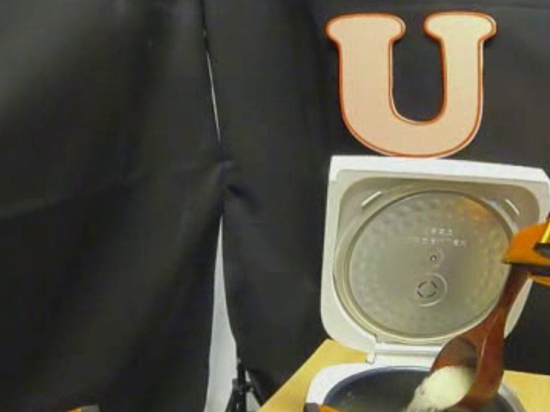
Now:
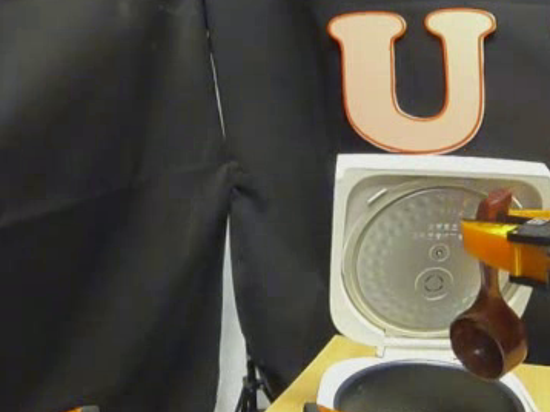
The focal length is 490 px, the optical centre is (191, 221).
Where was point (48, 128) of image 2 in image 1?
[40, 124]
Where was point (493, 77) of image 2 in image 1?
[492, 82]
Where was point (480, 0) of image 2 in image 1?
[480, 4]
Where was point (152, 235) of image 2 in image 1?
[144, 235]
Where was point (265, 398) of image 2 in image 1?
[254, 401]
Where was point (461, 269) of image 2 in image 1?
[457, 275]
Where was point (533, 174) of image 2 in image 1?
[531, 179]
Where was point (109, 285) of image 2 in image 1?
[99, 284]
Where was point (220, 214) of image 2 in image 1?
[213, 214]
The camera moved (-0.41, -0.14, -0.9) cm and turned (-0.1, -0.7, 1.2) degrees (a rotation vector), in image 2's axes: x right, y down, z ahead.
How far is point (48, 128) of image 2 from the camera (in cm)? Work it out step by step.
Match in image 1: (40, 124)
Lens distortion: too large to triangulate
Depth ≈ 70.1 cm
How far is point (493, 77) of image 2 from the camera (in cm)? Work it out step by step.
Match in image 1: (492, 82)
Lens distortion: too large to triangulate
Depth ≈ 71.3 cm
